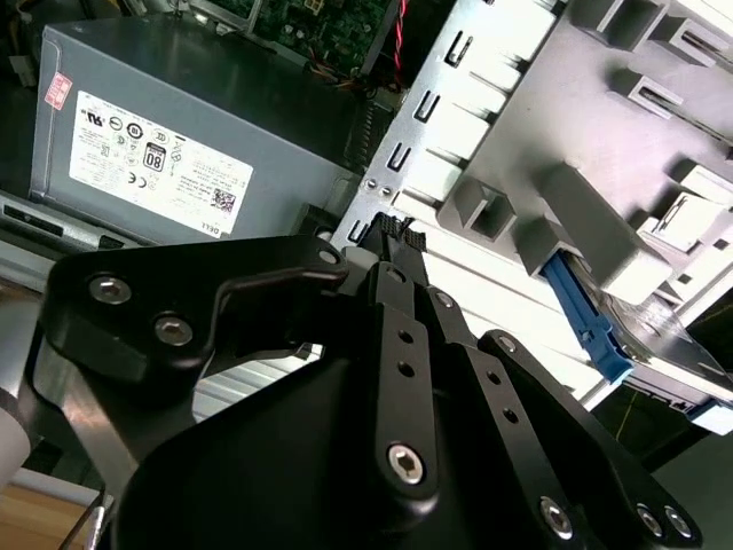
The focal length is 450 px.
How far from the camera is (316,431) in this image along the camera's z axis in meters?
0.072

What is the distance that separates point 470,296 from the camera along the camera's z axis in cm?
42.1

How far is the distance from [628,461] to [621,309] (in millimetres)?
234

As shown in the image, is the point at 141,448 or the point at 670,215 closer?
the point at 141,448

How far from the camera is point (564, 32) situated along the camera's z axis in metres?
0.299

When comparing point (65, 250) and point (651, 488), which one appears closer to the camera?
point (651, 488)

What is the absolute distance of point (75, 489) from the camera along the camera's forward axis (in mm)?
655

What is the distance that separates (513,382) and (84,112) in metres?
0.200

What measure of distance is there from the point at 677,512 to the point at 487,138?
0.296 metres

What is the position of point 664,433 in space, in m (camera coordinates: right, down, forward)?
(1.096, 0.588, 1.636)

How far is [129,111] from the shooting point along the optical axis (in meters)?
0.191

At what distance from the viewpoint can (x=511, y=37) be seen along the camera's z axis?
0.306 meters

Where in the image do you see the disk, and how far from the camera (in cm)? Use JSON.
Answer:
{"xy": [671, 351], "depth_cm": 27.9}

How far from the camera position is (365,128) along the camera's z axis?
0.864 ft

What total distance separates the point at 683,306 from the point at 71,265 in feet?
1.595

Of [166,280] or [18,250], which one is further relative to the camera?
[18,250]

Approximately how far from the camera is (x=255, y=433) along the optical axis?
2.61 inches

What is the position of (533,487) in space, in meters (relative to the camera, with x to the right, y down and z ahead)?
(0.026, 0.033, 0.069)
